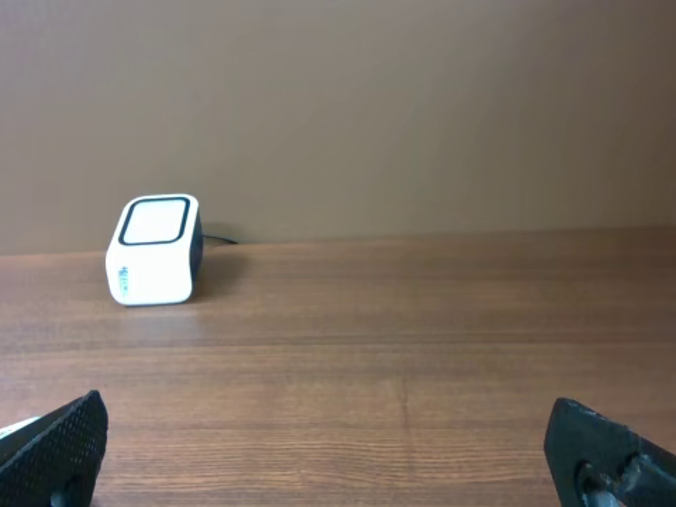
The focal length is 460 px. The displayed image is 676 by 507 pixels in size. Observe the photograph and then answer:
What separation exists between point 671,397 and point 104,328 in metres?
0.499

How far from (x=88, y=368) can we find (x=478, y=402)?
1.092 ft

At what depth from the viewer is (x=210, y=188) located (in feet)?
1.970

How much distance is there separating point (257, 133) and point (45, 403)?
14.56 inches

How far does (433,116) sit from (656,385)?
0.368 m

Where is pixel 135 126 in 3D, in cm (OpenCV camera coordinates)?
(-25.2, -15.9, 56.1)

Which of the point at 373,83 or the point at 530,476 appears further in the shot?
the point at 373,83

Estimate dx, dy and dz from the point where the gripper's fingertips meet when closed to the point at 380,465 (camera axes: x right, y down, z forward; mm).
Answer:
(31, 105, 207)

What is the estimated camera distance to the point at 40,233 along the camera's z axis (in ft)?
2.027

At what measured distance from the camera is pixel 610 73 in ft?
1.822

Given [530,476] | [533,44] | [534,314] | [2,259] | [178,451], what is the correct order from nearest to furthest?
[530,476] → [178,451] → [534,314] → [533,44] → [2,259]

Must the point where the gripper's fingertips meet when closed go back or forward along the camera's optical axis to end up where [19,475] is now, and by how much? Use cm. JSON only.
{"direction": "back", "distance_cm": 2.7}

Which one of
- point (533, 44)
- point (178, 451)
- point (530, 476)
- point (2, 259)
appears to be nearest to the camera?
point (530, 476)

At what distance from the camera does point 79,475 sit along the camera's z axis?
0.277 feet

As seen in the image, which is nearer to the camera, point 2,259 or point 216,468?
point 216,468

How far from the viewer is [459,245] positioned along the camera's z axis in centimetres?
60.4

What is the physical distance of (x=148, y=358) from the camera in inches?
16.11

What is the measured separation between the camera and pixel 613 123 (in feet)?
1.905

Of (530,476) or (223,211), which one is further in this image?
(223,211)

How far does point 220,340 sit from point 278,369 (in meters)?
0.075

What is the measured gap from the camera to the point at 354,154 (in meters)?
0.587

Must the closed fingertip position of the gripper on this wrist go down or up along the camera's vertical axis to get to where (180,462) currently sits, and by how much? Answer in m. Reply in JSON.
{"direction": "down", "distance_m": 0.108}

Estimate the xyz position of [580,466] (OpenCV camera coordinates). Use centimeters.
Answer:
(4.4, 3.9, 8.4)

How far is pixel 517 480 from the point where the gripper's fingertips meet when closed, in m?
0.250

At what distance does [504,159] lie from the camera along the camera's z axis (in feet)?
1.958

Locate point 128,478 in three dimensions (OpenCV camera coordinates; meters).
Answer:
(-0.138, 0.148, 0.296)

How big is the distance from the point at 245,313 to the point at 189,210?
0.476ft
